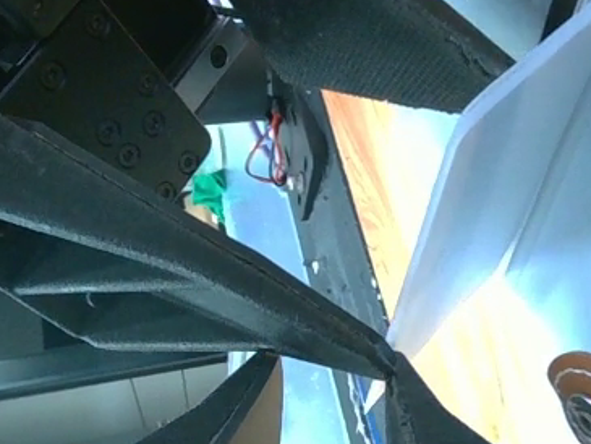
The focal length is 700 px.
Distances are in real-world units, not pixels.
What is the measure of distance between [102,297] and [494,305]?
0.116 m

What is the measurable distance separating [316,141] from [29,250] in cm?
26.5

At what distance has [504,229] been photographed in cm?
16.8

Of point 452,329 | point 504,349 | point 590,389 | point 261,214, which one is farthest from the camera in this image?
point 261,214

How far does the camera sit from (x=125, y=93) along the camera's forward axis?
16.5 centimetres

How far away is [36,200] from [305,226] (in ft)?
1.118

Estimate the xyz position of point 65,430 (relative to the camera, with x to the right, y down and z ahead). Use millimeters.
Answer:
(-1384, 1266, 4268)

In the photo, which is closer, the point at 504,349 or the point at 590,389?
the point at 590,389

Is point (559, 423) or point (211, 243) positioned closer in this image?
point (211, 243)

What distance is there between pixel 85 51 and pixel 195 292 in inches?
2.49

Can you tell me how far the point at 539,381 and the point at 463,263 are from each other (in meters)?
0.053

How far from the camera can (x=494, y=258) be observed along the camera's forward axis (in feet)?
0.587

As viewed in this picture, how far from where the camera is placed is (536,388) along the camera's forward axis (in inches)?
7.50

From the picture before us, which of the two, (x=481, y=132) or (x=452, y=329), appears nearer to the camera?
(x=481, y=132)

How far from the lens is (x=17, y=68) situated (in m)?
0.150

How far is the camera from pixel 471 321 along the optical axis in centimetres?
22.9

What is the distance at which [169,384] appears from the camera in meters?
4.194

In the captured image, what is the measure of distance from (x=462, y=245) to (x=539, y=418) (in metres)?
0.070

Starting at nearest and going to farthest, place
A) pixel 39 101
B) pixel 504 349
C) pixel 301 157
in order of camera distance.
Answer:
pixel 39 101 → pixel 504 349 → pixel 301 157

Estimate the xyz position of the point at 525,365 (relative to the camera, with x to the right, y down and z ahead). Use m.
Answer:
(0.067, 0.042, 0.196)

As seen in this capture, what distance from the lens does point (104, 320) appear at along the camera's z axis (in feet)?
0.525

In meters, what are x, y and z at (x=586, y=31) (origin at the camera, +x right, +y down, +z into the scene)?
(0.053, -0.034, 0.123)

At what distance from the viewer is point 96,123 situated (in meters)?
0.162
